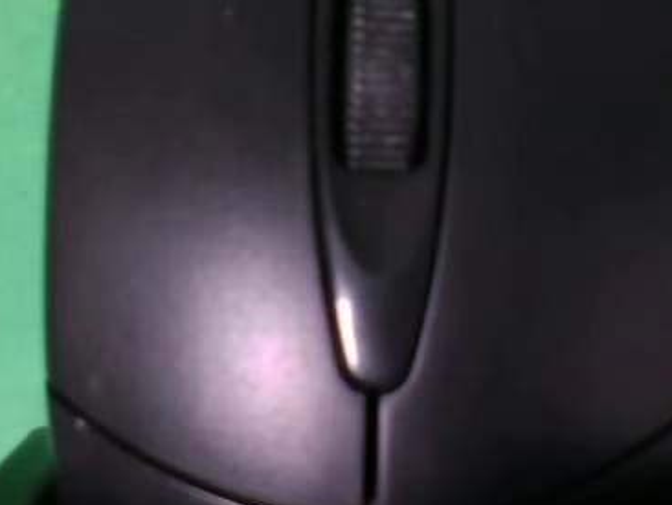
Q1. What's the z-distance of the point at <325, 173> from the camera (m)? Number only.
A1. 0.099

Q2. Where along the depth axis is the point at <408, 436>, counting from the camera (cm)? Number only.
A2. 9.7

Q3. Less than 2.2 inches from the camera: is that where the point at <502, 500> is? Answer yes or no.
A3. no

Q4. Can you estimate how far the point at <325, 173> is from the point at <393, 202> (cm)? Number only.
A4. 0.7

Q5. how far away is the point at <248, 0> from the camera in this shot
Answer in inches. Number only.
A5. 4.0

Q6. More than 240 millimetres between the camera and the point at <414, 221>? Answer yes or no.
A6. no

